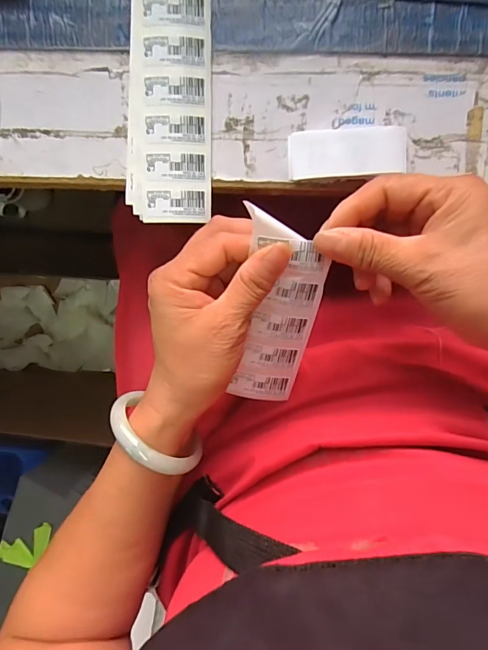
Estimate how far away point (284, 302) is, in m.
0.261
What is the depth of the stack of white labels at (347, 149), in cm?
28.2
